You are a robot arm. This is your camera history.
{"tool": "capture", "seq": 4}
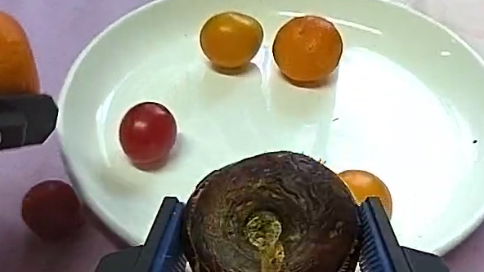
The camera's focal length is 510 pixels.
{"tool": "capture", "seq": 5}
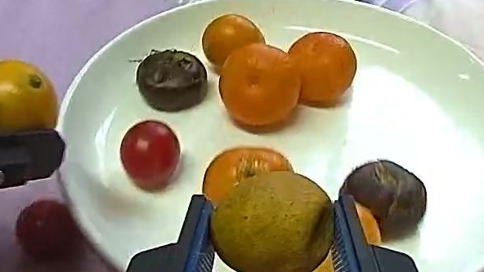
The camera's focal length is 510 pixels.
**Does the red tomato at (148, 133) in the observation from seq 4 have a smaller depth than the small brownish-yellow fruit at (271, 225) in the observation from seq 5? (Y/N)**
N

